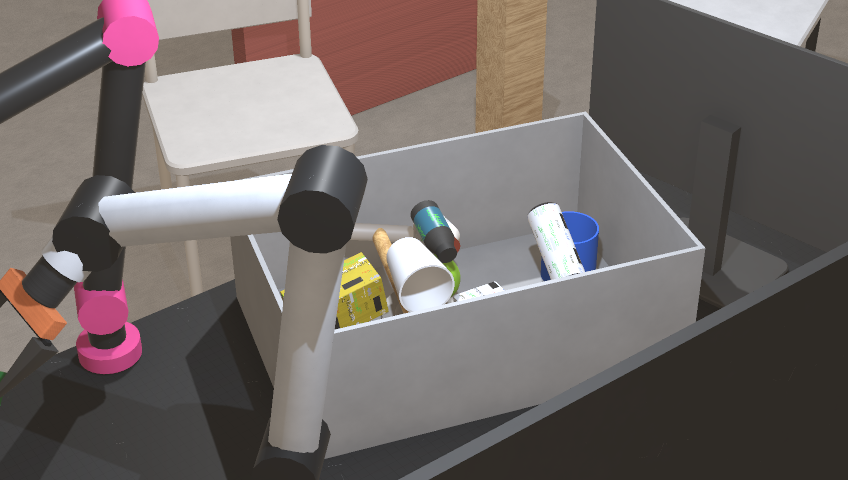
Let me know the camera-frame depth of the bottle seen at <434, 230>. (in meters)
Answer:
Roughly 2.15m
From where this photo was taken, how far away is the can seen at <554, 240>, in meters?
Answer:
Roughly 2.20m
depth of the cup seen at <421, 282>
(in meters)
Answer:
Roughly 2.13m
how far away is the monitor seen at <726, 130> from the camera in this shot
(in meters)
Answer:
Roughly 2.17m
